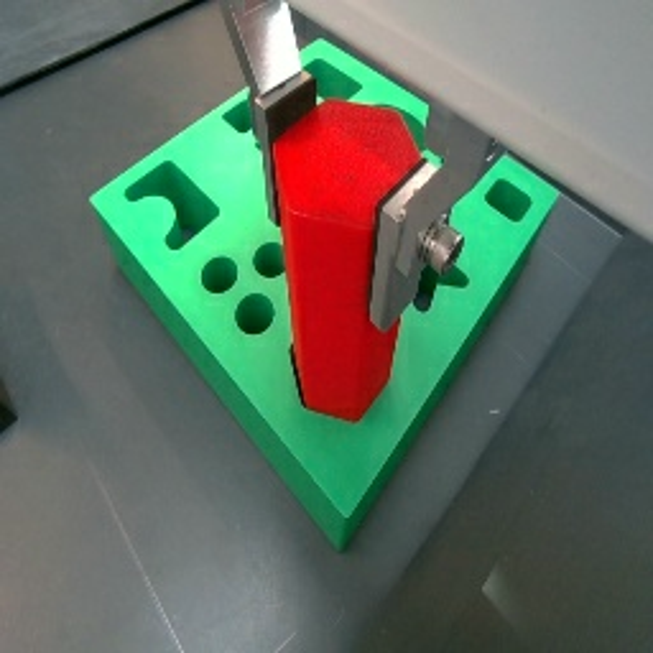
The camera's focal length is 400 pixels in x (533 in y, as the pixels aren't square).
please estimate depth for the point at (348,190)
I need it in m. -> about 0.122 meters
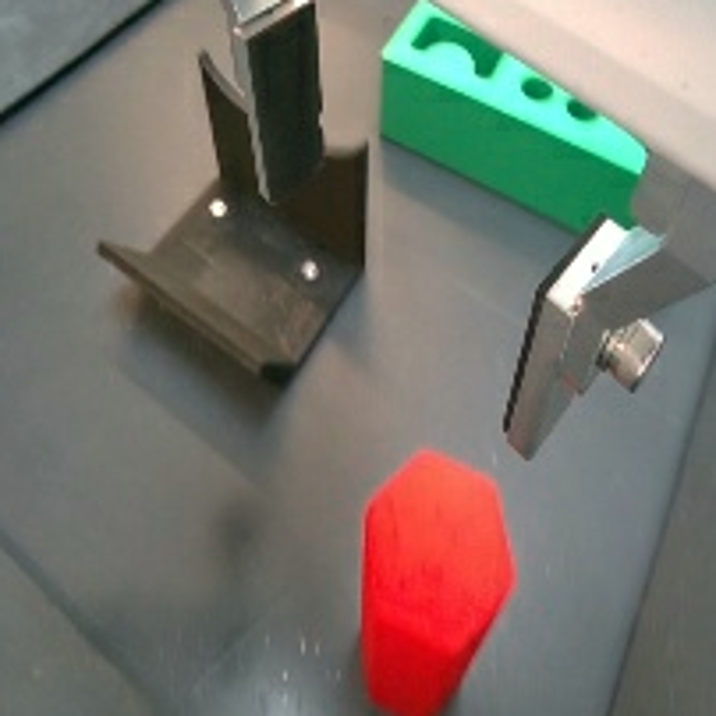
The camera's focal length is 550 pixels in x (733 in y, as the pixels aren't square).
please estimate depth for the point at (437,703)
I need it in m. -> about 0.215 meters
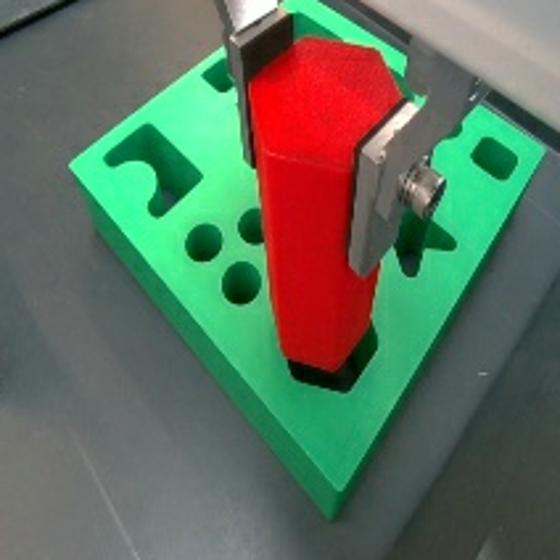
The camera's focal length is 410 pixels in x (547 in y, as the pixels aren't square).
please estimate depth for the point at (114,537)
I need it in m. -> about 0.222 meters
